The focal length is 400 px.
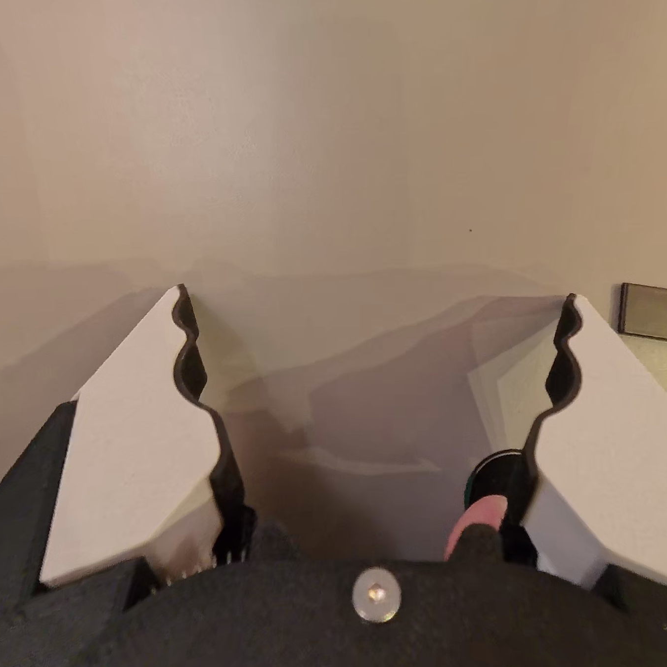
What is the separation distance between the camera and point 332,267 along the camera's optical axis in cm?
13.9

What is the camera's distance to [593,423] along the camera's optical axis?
0.074m

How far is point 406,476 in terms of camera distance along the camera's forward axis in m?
0.129

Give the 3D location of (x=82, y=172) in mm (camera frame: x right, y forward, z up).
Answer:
(-87, 150, 57)

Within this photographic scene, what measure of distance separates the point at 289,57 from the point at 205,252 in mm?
81

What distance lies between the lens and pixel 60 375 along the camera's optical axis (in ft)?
0.463

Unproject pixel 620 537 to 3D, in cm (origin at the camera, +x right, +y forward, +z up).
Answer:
(4.4, 5.7, -3.1)

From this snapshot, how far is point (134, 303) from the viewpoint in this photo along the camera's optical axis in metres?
0.143

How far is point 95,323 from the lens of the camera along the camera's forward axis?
143 mm

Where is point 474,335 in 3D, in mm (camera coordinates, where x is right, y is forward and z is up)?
(49, 133, -1)

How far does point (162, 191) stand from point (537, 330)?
141 mm

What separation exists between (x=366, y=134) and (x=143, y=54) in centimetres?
8.9

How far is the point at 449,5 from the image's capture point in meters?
0.147

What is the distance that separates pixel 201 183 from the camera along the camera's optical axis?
0.480ft

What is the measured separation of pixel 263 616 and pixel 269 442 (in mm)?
85

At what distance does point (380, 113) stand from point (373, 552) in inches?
5.99

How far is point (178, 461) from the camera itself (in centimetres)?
7.4
